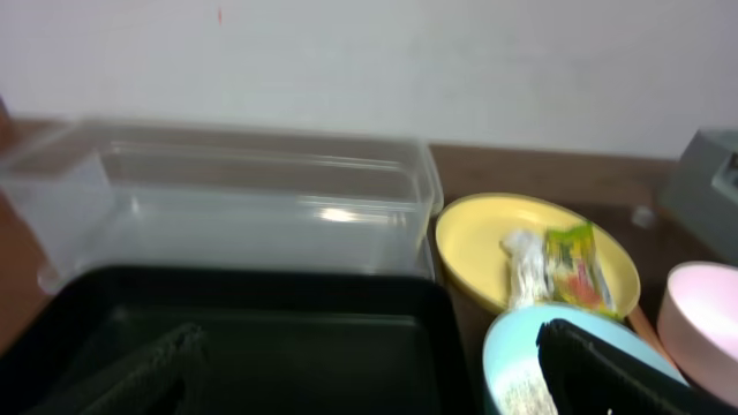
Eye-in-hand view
Question: Where should a robot be, left or right of the yellow plate at (480, 218), to pull it away from the side edge of the picture it's nearest?
Answer: left

Question: Should the operator aim the camera further left or right to push the yellow plate at (480, 218) out of the frame sooner?
Answer: left

